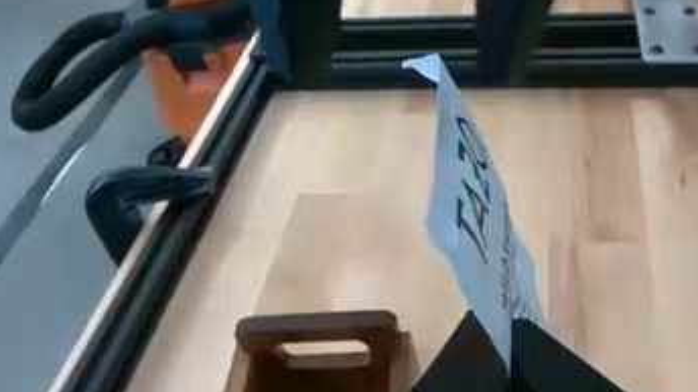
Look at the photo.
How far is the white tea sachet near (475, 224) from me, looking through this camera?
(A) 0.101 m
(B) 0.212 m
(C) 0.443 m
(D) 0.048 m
(A) 0.101 m

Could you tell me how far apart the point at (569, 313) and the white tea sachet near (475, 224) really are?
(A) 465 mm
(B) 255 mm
(B) 255 mm

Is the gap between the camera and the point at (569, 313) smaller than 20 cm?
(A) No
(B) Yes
(A) No

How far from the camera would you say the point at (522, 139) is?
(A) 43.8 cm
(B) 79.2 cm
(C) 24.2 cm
(A) 43.8 cm

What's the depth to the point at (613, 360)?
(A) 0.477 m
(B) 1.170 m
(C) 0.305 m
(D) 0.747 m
(C) 0.305 m

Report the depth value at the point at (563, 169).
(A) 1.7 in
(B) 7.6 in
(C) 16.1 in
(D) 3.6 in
(C) 16.1 in

